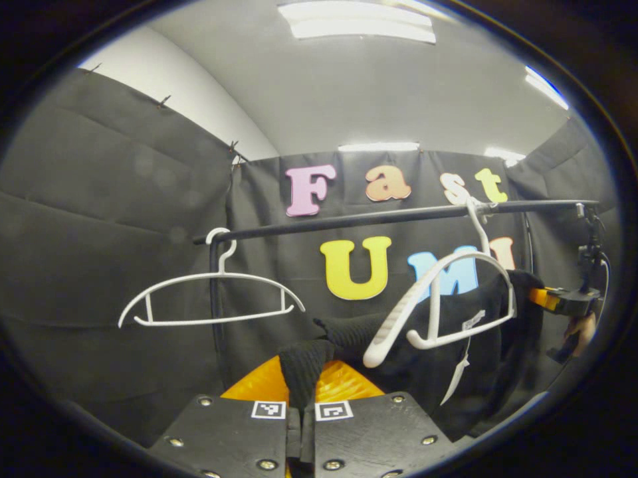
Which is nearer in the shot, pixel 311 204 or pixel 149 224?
pixel 149 224

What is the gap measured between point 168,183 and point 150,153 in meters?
0.200

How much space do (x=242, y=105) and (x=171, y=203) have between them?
1.975 meters

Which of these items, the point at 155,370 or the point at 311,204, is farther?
the point at 311,204

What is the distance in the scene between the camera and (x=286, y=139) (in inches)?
103.22

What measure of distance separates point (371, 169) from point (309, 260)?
696mm

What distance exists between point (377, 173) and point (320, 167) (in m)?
0.336

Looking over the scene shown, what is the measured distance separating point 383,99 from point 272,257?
2.240m

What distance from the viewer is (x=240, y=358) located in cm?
87.0

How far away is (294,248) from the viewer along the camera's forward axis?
1.055 m

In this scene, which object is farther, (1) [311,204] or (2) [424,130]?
(2) [424,130]

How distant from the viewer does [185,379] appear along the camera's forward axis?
611 millimetres

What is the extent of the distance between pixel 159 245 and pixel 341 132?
2597 mm

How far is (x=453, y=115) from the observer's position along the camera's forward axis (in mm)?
1734

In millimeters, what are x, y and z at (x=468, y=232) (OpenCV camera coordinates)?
(806, -41, 940)

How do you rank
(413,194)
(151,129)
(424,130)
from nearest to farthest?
(151,129), (413,194), (424,130)

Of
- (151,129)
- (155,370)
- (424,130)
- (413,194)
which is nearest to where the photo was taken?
(155,370)

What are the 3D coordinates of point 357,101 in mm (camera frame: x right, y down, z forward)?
(479, -1750, 1903)

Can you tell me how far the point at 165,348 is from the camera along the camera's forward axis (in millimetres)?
597

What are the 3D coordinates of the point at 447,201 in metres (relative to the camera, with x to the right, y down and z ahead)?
(0.721, -0.236, 1.015)

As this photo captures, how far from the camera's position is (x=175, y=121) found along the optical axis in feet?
2.699

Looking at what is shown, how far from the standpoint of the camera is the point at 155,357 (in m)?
0.529

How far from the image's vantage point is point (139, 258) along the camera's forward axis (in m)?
0.573
